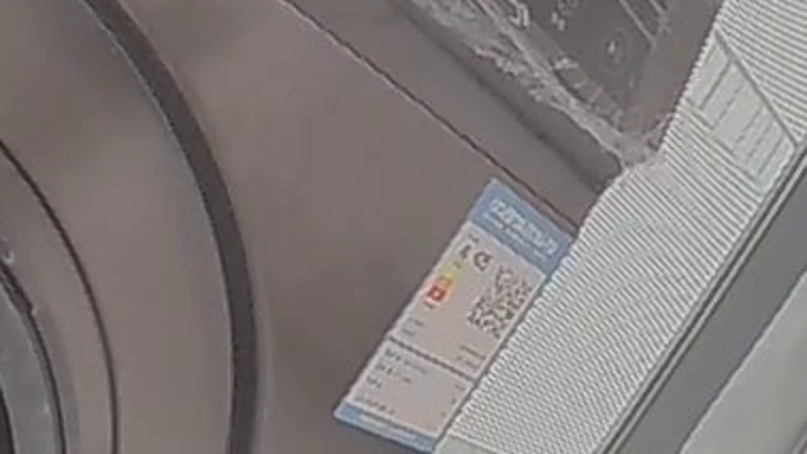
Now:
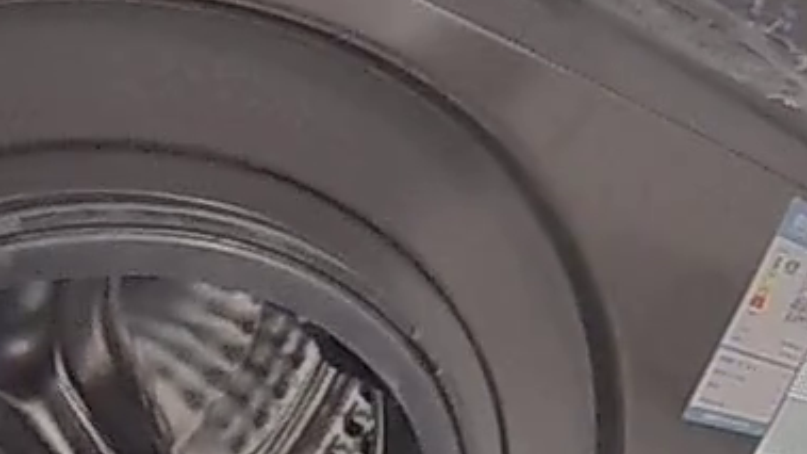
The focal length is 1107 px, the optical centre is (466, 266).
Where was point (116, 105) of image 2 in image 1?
out of view
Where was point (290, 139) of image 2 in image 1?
out of view
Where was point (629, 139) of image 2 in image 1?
[302, 65]
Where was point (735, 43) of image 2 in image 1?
out of view
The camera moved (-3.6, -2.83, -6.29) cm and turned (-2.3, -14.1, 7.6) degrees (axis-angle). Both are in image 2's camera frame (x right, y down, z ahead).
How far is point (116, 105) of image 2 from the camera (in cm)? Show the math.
Same point in image 1: out of view, so can't triangulate
Estimated depth ≈ 31.7 cm
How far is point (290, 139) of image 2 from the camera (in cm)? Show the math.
Same point in image 1: out of view, so can't triangulate
Estimated depth ≈ 35.1 cm
